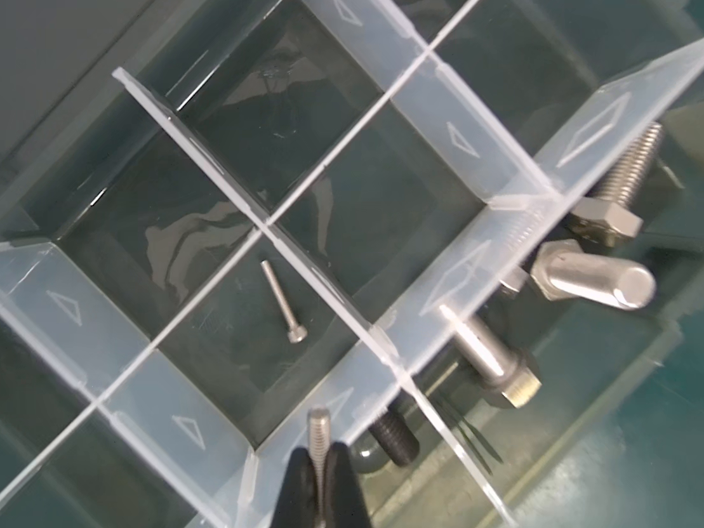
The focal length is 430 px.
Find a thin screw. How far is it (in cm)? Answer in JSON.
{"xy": [297, 332], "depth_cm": 18.3}
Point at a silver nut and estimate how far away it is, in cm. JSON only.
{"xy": [606, 224], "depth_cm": 16.9}
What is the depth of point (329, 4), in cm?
16.3
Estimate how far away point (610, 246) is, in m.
0.184
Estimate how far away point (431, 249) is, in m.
0.187
